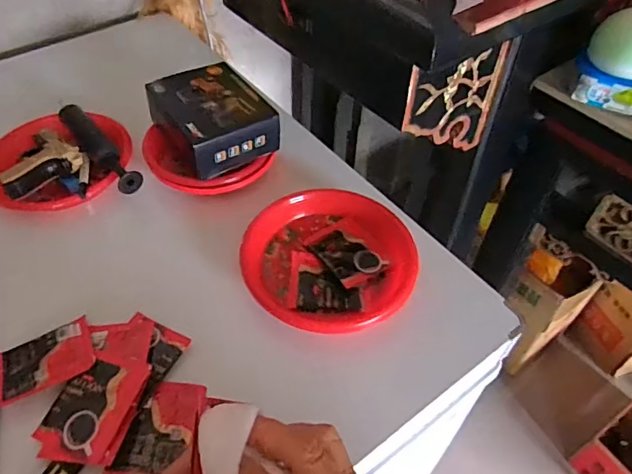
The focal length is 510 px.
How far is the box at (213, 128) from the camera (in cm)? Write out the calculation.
Edge pixels: (175, 157), (278, 111)
Physical span ≈ 12.6 cm
Apparent span = √((278 - 175)² + (157 - 111)²) = 113 px
Depth = focal length · physical span / apparent span = 510 · 12.6 / 113 = 56.9 cm
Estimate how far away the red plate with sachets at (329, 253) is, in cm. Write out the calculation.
Edge pixels: (239, 261), (420, 261)
Physical span ≈ 17.6 cm
Apparent span = 420 - 239 = 181 px
Depth = focal length · physical span / apparent span = 510 · 17.6 / 181 = 49.6 cm
